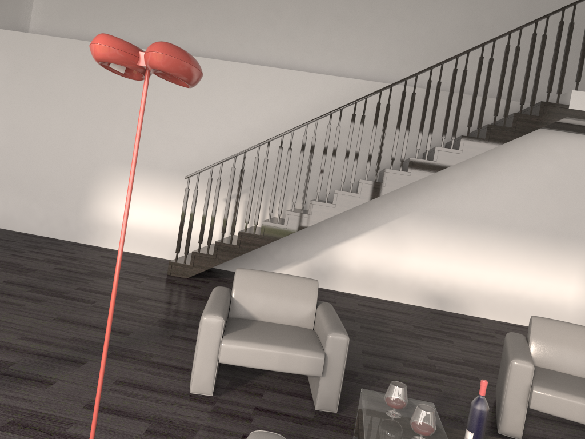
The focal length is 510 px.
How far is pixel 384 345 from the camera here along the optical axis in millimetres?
4923

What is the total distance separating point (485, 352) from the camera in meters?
5.25

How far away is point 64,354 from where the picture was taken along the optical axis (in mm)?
3488

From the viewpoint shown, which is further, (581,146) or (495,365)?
(581,146)

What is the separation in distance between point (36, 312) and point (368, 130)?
4723 mm

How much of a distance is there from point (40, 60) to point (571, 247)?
8108mm

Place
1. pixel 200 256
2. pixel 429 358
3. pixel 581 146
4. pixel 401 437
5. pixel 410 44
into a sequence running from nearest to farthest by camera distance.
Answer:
pixel 401 437 < pixel 429 358 < pixel 200 256 < pixel 581 146 < pixel 410 44

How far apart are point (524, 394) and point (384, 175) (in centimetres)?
330

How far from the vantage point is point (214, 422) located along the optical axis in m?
2.88

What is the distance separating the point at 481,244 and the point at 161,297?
14.2ft

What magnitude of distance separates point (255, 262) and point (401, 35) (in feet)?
13.9

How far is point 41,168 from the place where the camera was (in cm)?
767

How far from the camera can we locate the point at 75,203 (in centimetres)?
762

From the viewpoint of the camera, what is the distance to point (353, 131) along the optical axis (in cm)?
715

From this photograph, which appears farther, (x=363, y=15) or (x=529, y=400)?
(x=363, y=15)

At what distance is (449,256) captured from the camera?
702 centimetres

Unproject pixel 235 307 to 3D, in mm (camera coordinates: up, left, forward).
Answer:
(-792, 417, 3716)

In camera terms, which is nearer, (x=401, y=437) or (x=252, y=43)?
(x=401, y=437)

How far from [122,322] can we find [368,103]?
175 inches

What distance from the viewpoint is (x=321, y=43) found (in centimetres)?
817

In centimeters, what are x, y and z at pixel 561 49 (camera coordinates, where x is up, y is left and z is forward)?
(231, -413, 777)

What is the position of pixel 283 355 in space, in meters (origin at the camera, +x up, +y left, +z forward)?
(-0.95, 0.06, 3.08)

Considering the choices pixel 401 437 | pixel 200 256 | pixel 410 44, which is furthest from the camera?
pixel 410 44
